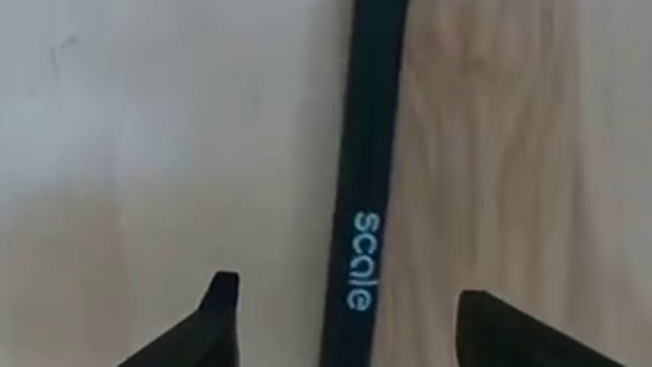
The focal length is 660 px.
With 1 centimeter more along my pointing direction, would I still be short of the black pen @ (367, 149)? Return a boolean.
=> true
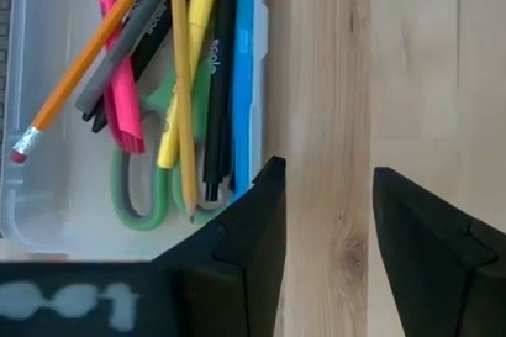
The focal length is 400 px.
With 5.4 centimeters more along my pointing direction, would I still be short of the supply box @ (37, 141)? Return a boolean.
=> true
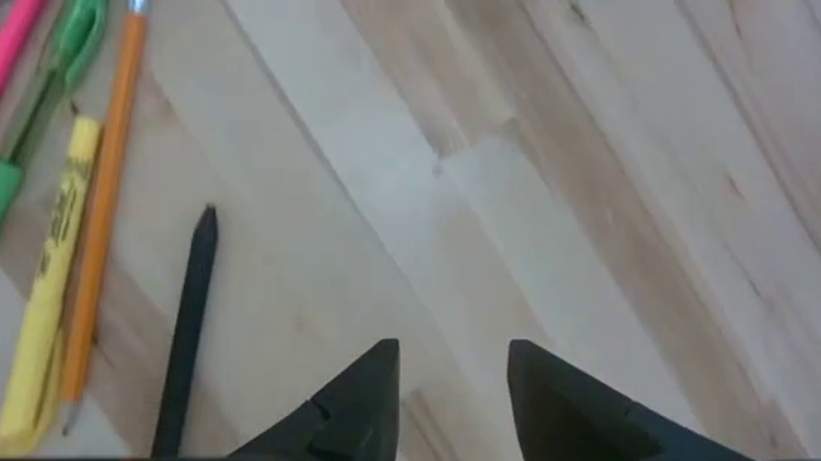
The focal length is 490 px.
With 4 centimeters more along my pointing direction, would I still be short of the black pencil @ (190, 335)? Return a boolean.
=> true
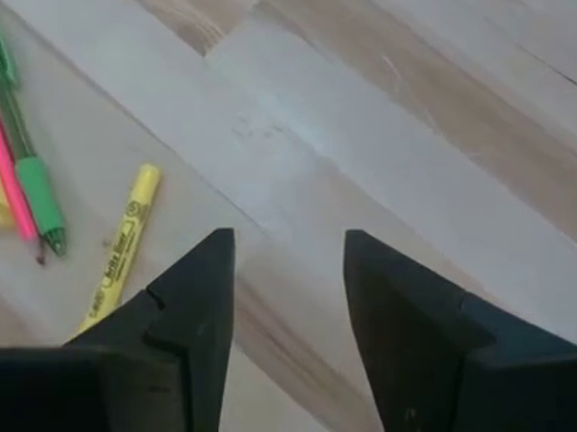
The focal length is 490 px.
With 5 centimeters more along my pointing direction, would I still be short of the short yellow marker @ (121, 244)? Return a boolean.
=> true
